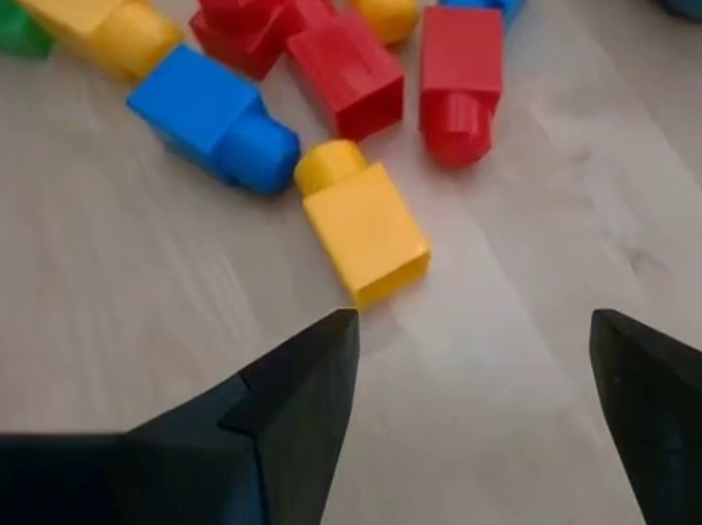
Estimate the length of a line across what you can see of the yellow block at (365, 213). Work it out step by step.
True size: about 3.0 cm
Edges: (321, 239), (398, 195)
Size in pixels = sqrt((398 - 321)^2 + (239 - 195)^2) = 89 px
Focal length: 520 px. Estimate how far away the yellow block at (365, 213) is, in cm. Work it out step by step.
Distance from the camera = focal length * true size / size in pixels = 520 * 3.0 / 89 = 17.5 cm
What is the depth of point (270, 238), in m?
0.206
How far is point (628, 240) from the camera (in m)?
0.213
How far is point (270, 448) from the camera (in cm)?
6.2
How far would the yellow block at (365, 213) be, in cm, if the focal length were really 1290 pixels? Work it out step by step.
Distance from the camera = focal length * true size / size in pixels = 1290 * 3.0 / 89 = 43.5 cm
